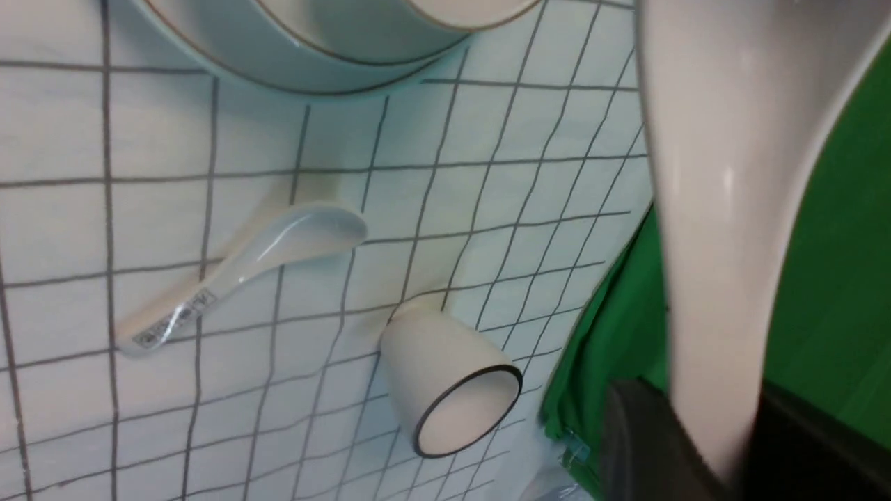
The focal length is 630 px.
(1) Which direction, right or left, would a camera pan that heads away from the plate @ <221, 30>?
A. right B. left
Solution: A.
(2) Turning the photo upside down by spinning it 180 degrees, on which side would the plate @ <221, 30> appear, right or left?
A. left B. right
Solution: B.
